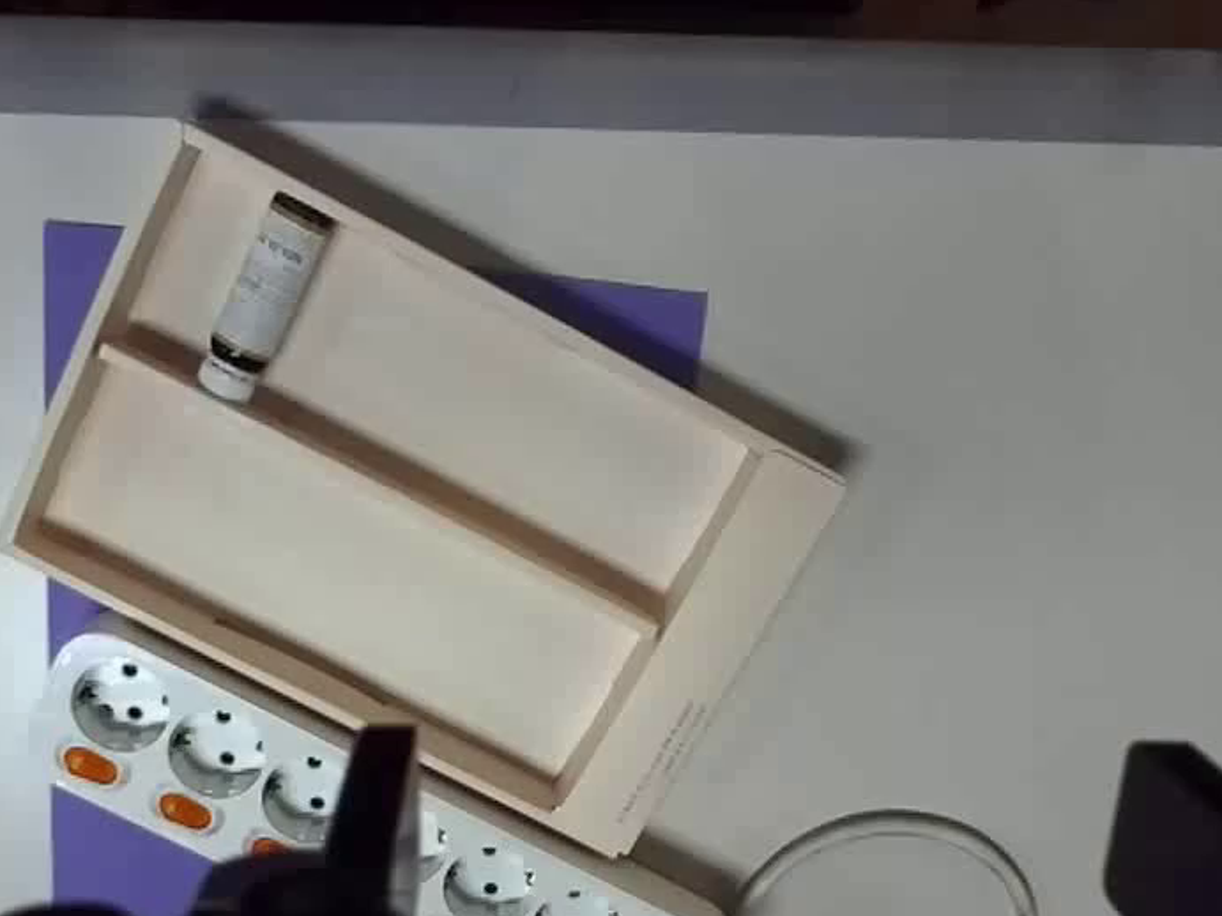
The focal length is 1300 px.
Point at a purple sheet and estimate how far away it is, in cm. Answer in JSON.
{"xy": [137, 867], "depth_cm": 58.3}
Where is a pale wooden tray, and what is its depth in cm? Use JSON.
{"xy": [710, 644], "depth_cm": 52.5}
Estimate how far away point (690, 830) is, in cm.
57.7
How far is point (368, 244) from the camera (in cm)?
49.1
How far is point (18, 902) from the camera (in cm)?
58.9
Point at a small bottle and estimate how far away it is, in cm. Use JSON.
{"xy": [262, 297], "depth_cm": 48.2}
